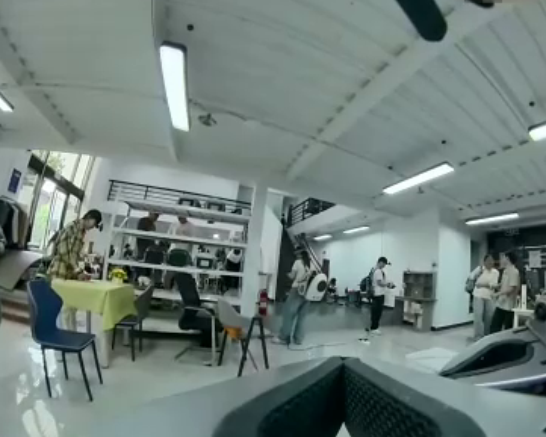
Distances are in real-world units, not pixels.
est. distance point (298, 86) to point (483, 207) = 470cm
farther object (point (298, 86) | point (291, 183)) = Point (291, 183)
point (291, 183) distance from point (153, 344) = 330cm
sensor-to-point (466, 254) distance = 410cm
point (153, 344) distance to camera = 264cm
nearer item, point (330, 176) vs point (164, 96) = Point (164, 96)
